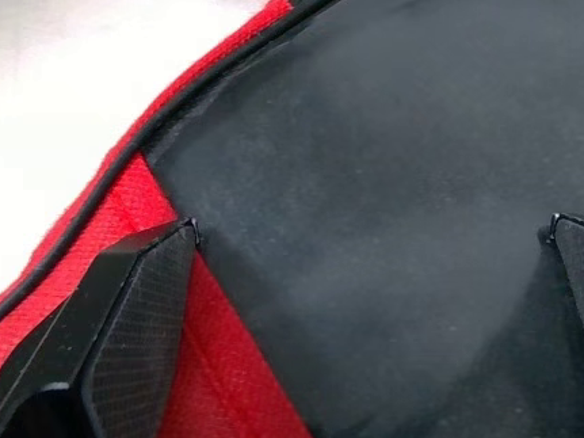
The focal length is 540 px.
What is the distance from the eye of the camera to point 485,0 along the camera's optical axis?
12.0 centimetres

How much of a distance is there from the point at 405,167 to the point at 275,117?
0.029 metres

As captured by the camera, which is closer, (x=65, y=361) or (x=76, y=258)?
(x=65, y=361)

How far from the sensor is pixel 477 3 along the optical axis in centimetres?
12.0

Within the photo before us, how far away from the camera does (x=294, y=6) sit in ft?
0.389

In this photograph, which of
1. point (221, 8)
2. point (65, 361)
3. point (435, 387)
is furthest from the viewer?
point (221, 8)

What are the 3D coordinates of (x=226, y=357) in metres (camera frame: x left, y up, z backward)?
(0.011, -0.024, -0.093)

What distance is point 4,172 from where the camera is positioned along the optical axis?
5.70 inches

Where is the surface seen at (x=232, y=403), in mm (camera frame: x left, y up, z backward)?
(10, -30, -90)

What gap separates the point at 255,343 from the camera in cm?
9.7

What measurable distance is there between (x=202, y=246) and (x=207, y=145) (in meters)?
0.022

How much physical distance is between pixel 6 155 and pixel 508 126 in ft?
0.424

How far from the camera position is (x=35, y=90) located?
157 mm

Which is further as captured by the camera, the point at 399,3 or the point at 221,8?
the point at 221,8

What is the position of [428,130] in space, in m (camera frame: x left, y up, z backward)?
(-0.029, 0.019, -0.111)

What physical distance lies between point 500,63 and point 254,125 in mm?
57

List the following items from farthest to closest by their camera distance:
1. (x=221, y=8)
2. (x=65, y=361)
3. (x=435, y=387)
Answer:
1. (x=221, y=8)
2. (x=435, y=387)
3. (x=65, y=361)

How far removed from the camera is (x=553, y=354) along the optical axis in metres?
0.095

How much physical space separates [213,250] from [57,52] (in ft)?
0.328

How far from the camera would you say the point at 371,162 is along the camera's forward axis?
0.357ft

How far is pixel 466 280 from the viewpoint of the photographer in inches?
3.97
